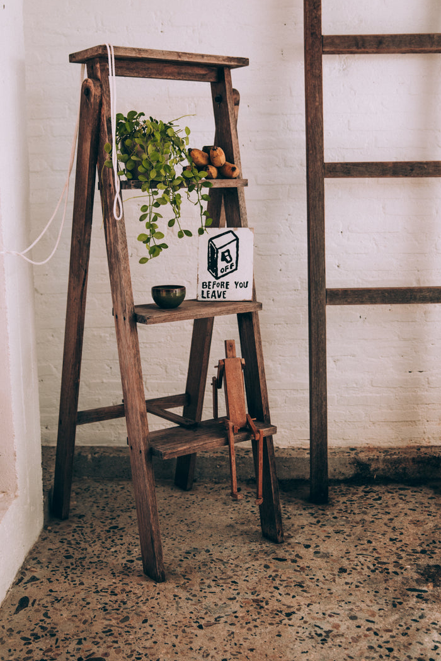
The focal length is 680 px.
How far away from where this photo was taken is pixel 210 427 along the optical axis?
7.44 ft

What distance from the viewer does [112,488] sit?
2756 millimetres

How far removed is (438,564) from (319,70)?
5.66ft

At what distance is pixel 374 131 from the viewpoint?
2640mm

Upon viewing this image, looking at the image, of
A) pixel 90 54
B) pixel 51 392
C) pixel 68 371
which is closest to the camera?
pixel 90 54

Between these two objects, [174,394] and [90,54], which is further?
[174,394]

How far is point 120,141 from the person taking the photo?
202 centimetres

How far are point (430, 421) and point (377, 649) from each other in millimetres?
1233

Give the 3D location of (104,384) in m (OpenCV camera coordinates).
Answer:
(-0.47, 0.22, 2.80)

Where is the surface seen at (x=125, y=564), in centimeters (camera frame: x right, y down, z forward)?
(-30, 74, 220)

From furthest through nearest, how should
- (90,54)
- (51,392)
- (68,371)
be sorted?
(51,392) → (68,371) → (90,54)

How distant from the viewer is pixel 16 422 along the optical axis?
2125 mm

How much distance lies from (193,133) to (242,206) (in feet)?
1.88

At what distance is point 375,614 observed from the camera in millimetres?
1948

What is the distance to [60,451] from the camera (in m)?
2.42

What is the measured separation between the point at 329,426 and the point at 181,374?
0.65m

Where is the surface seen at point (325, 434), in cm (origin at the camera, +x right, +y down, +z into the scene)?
(40, 39, 263)

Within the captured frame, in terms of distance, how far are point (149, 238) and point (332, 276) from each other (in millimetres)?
997

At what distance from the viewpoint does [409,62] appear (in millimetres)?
2594

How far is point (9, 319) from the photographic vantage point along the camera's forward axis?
6.77 ft

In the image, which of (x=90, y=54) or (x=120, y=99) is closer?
(x=90, y=54)

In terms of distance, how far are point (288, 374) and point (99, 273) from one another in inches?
34.3

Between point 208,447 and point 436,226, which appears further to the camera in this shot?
point 436,226
